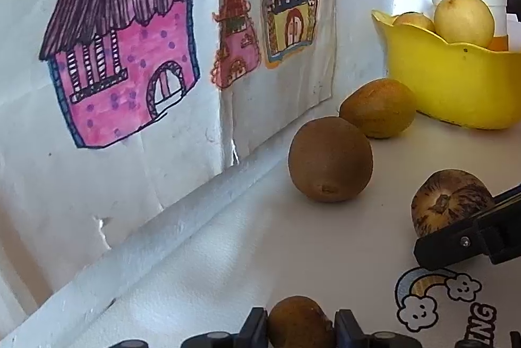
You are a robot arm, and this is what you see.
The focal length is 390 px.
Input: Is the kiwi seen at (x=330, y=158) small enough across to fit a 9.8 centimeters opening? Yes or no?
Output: Yes.
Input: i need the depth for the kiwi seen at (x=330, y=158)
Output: 23.8 centimeters.
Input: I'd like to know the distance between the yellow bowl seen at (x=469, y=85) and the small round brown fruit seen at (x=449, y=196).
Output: 19.3 centimeters.
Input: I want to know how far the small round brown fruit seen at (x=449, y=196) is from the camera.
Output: 20.2 centimeters.
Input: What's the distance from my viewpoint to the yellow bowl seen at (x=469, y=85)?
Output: 33.4 centimeters.
